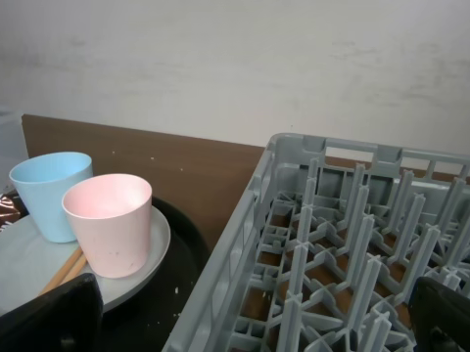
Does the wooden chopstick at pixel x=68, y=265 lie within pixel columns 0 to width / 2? Yes.
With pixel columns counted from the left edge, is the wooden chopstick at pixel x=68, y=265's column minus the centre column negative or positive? Negative.
